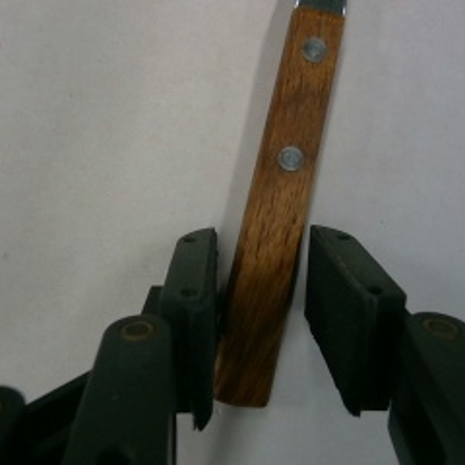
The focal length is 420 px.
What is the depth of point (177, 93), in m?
0.112
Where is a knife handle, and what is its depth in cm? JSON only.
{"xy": [264, 266], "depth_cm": 10.1}
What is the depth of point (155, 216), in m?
0.111
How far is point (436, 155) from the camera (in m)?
0.112
